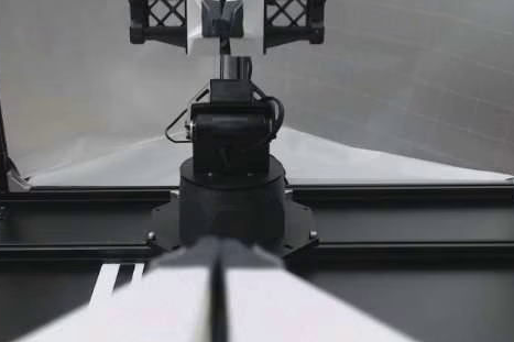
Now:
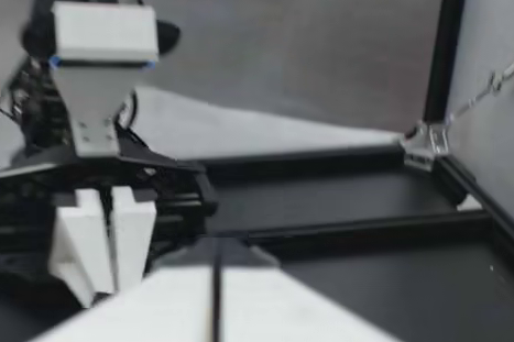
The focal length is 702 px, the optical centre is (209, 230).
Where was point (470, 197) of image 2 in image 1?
out of view
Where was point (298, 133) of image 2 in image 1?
[419, 171]
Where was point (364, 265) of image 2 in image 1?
[473, 274]
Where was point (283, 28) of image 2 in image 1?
[410, 78]
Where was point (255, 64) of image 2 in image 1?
[383, 110]
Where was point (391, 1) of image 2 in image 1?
[510, 57]
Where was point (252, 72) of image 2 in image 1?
[379, 116]
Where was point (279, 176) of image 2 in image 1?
[399, 203]
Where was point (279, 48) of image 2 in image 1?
[405, 97]
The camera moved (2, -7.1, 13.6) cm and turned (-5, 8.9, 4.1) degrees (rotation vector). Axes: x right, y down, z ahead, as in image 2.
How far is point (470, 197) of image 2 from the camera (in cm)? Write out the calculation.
Match in image 1: out of view, so can't triangulate
Depth by eye: about 76.1 cm
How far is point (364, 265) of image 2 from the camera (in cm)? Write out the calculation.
Match in image 1: (473, 274)
Lens distortion: small
Without the rotation = (473, 274) rotated by (5, -8.9, -4.1) degrees = (355, 198)
Shift in y = 198 - 265 = -67 px
Pixels from centre = 198 - 230 = -32 px
Depth = (focal length * move down - pixels from centre * move ahead) / shift = (702 * (-7.1) - (-32) * 13.6) / (-67) = (-4984.2 - (-435.2)) / (-67) = -4549 / (-67) = 67.9 cm
